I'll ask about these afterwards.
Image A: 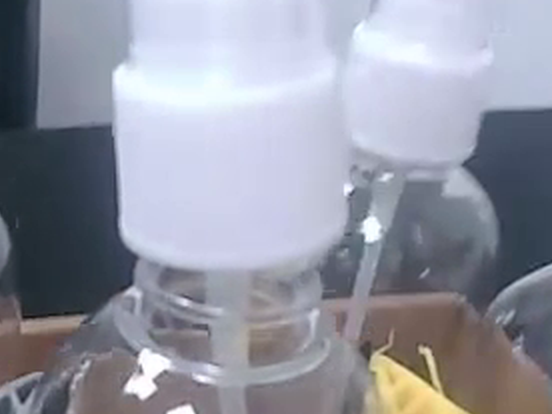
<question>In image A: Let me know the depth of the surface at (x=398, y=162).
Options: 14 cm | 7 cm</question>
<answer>14 cm</answer>
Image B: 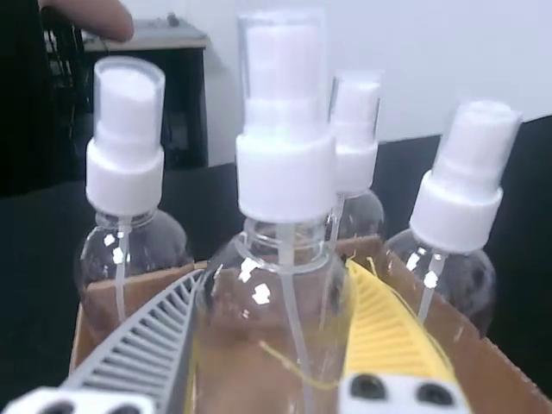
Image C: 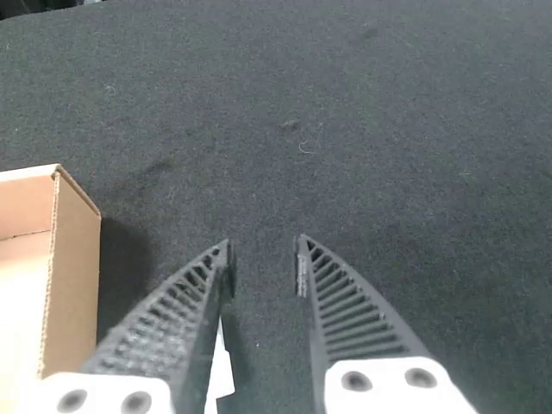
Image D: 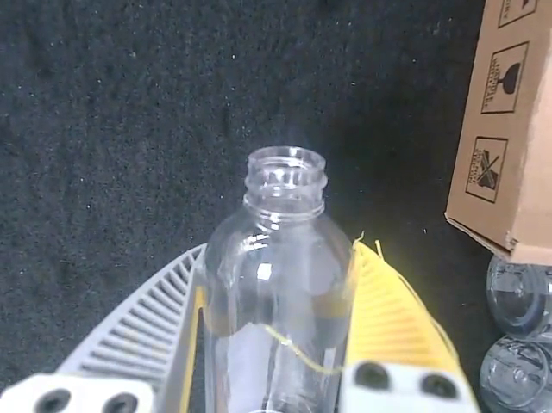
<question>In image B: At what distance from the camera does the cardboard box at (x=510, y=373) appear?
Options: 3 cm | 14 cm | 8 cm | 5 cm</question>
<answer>14 cm</answer>
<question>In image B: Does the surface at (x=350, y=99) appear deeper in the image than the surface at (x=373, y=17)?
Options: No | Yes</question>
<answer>No</answer>
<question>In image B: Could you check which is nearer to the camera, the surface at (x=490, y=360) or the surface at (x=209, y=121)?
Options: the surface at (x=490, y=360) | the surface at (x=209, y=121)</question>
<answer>the surface at (x=490, y=360)</answer>
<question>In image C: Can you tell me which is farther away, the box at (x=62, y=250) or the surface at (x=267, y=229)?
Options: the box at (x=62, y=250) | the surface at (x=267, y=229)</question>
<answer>the surface at (x=267, y=229)</answer>
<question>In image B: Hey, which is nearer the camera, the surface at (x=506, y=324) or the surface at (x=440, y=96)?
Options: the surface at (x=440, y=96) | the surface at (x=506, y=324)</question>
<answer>the surface at (x=506, y=324)</answer>
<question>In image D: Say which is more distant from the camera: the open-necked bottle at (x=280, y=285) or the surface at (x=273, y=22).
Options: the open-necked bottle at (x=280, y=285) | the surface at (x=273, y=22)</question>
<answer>the surface at (x=273, y=22)</answer>
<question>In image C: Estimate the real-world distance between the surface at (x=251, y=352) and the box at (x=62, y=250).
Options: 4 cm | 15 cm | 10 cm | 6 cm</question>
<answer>10 cm</answer>
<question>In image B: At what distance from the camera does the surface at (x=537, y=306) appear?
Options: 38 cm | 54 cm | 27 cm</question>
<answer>27 cm</answer>
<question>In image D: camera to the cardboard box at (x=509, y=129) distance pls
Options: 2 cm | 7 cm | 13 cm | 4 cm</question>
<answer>13 cm</answer>
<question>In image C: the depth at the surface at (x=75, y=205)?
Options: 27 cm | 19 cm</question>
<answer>19 cm</answer>
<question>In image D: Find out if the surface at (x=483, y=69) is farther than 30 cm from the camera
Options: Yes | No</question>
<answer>No</answer>
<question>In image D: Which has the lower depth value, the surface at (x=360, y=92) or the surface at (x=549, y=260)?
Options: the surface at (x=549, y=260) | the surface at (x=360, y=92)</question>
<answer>the surface at (x=549, y=260)</answer>
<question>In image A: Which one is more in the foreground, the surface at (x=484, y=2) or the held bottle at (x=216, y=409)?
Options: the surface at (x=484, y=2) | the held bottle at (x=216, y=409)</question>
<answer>the held bottle at (x=216, y=409)</answer>
